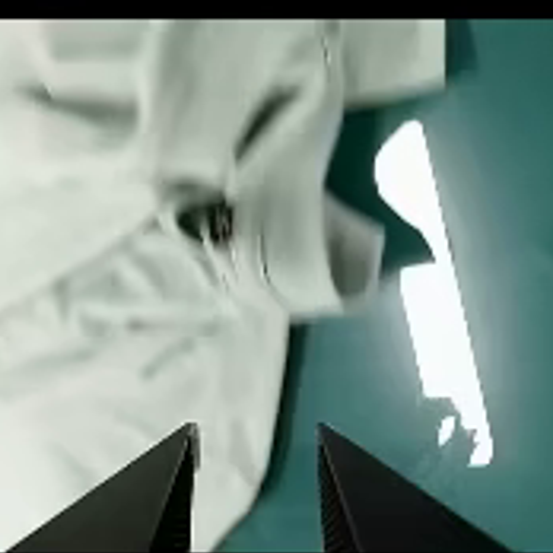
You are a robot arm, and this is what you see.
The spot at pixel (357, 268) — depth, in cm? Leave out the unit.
28.0

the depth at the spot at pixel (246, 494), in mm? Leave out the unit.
344

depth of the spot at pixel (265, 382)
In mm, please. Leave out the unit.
324

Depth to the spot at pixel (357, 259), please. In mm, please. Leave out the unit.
280

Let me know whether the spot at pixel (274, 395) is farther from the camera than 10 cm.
yes

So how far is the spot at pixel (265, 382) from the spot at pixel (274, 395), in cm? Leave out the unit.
0.7

